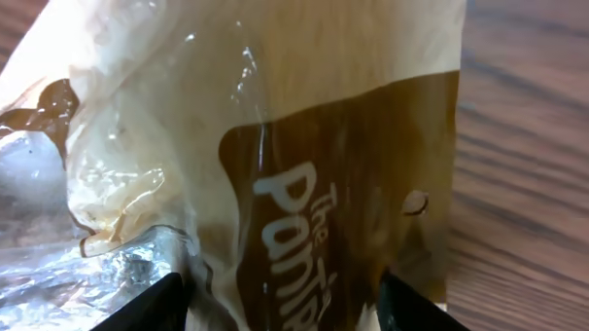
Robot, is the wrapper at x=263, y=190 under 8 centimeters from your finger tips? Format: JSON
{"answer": true}
